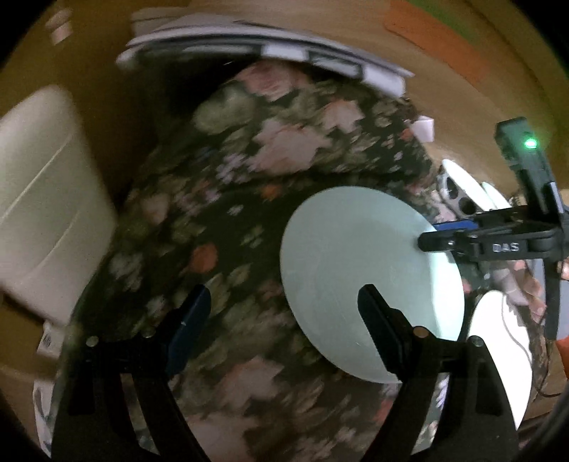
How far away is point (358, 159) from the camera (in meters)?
0.189

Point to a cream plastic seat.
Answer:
[46,206]

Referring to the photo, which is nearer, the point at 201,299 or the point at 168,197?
the point at 201,299

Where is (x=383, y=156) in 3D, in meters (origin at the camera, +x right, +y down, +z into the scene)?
(0.098, -0.073, 0.193)

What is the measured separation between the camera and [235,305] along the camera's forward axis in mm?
135

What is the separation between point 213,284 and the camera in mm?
142

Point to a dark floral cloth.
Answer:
(231,177)

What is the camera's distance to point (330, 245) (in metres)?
0.170

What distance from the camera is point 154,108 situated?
17.0 centimetres

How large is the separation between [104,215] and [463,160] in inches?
20.36

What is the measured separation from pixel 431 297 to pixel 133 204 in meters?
0.251

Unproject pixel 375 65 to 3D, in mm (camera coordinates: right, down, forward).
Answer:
(67, -121, 116)

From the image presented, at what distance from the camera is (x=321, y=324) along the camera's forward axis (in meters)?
0.133

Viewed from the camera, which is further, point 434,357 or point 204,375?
point 204,375

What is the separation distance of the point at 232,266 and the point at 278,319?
5.0 cm

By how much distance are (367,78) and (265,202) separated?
0.136 m

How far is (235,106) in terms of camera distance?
13.2 centimetres

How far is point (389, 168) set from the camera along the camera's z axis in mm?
211

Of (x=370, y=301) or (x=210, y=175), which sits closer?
(x=370, y=301)

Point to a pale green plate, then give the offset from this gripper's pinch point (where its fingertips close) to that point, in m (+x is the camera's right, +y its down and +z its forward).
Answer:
(355,263), offset (0.058, -0.007, 0.038)
